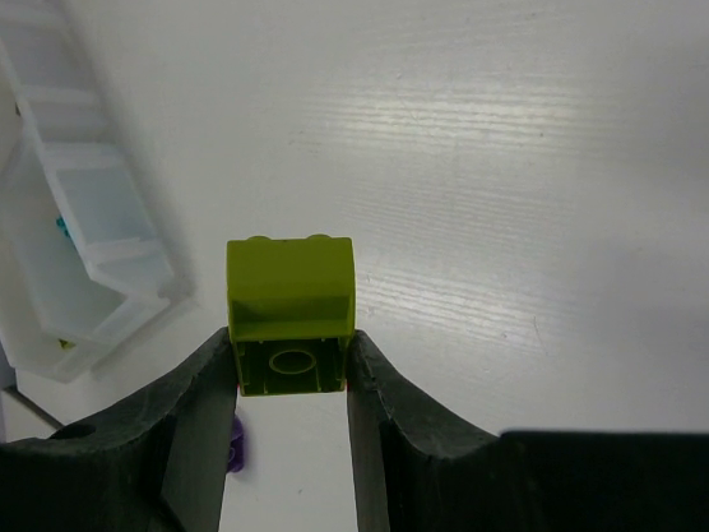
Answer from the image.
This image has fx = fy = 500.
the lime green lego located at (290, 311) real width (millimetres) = 32
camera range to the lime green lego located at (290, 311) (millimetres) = 126
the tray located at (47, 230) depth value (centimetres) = 50
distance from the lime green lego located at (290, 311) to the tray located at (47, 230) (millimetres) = 453
